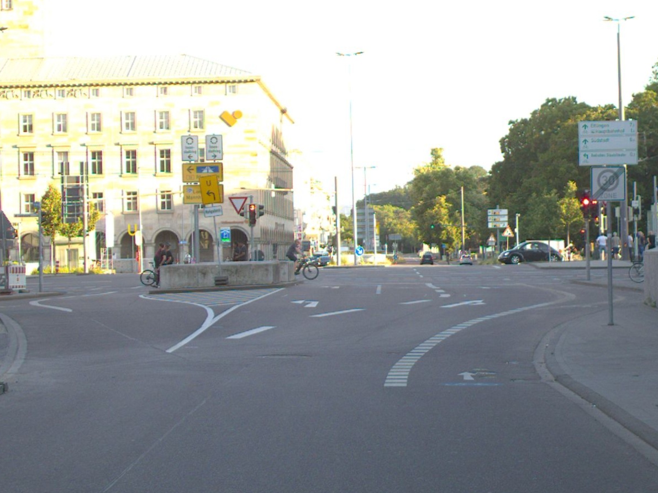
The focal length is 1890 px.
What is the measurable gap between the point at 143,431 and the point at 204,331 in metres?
17.2

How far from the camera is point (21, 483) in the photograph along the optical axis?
12438mm

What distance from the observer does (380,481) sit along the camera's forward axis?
39.9ft

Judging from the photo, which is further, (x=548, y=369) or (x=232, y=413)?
(x=548, y=369)

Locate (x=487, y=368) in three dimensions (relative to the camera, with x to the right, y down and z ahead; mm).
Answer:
(2026, 1555, 24237)

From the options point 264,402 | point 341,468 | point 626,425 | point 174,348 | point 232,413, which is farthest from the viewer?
point 174,348

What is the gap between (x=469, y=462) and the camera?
520 inches

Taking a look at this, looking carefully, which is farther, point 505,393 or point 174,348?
point 174,348

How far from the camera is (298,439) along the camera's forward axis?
49.0 ft

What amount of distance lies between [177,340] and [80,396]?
9612 millimetres

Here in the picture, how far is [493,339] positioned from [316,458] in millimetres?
17070

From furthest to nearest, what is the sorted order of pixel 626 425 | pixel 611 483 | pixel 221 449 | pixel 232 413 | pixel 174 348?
pixel 174 348 → pixel 232 413 → pixel 626 425 → pixel 221 449 → pixel 611 483

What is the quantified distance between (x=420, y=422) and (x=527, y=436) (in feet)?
5.53

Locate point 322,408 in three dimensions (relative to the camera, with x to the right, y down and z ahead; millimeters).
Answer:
(-59, 1532, 17983)

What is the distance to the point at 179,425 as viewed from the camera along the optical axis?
16185 millimetres

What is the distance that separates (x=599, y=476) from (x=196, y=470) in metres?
2.69

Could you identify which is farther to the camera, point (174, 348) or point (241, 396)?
point (174, 348)

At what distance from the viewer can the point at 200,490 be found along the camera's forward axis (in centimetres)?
1177

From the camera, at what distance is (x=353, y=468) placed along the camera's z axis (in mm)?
12901

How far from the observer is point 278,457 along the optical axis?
1367cm

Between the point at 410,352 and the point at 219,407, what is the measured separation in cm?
961

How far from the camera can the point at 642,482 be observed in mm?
12083

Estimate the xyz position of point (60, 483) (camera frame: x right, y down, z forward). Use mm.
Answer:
(-1744, 1530, 12329)
